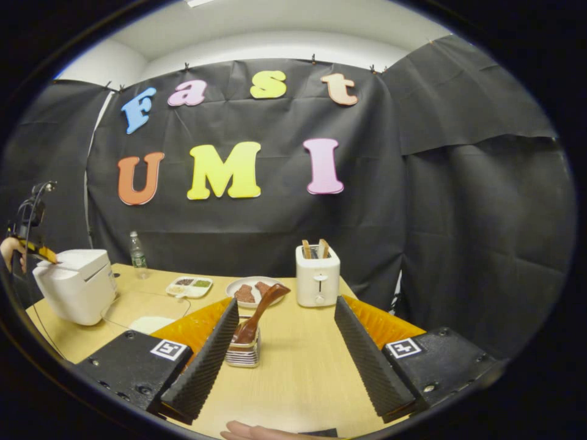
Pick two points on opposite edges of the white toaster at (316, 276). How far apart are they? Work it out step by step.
True size ≈ 11.9 cm
Endpoints: (296, 276), (339, 276)
Size in the image = 339 − 296 = 43 px
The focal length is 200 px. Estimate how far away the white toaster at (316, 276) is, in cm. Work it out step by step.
Distance = focal length × true size / size in the image = 200 × 11.9 / 43 = 55.3 cm
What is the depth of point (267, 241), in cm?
86.8
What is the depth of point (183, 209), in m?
0.840
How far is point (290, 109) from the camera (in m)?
0.837
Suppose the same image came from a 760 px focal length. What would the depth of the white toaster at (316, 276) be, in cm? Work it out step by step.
Distance = focal length × true size / size in the image = 760 × 11.9 / 43 = 210.3 cm
